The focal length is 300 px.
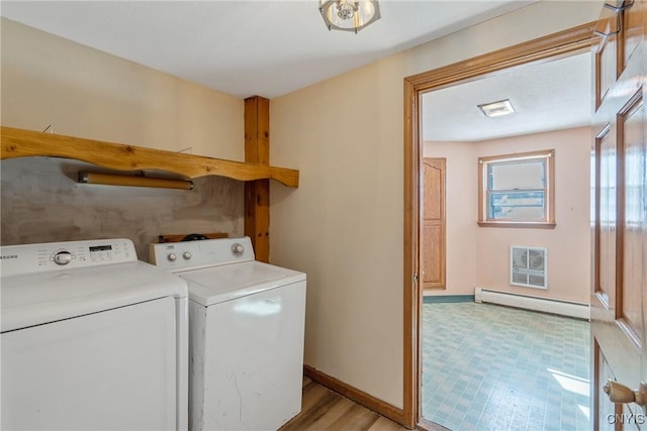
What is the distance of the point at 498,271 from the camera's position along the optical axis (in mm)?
4016

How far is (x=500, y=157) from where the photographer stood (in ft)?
13.0

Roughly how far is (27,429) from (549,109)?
397 cm

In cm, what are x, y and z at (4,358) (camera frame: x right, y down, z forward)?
(-91, 41, 84)

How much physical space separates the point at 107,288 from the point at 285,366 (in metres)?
1.01

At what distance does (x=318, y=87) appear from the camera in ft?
7.09

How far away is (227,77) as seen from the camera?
2076 mm

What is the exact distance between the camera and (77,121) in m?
1.67

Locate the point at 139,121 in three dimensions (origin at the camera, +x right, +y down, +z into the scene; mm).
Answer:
(-1192, -607, 1908)

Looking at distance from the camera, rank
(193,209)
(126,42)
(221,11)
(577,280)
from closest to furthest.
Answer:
(221,11)
(126,42)
(193,209)
(577,280)

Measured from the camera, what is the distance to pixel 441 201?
4145 millimetres

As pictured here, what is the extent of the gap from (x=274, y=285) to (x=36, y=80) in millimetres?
1642

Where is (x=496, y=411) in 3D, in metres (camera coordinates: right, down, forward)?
(1.12, 1.26, 1.90)

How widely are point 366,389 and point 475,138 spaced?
3.47 m

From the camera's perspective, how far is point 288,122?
2371 mm

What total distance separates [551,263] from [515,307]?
0.70m

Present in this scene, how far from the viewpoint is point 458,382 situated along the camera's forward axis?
2213 millimetres

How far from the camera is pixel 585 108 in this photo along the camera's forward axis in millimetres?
2795

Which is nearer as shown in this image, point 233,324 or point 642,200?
point 642,200

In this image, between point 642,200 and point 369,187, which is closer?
point 642,200

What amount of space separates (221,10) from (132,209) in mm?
1284

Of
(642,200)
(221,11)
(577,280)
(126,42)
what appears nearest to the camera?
(642,200)

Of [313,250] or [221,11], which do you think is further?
[313,250]
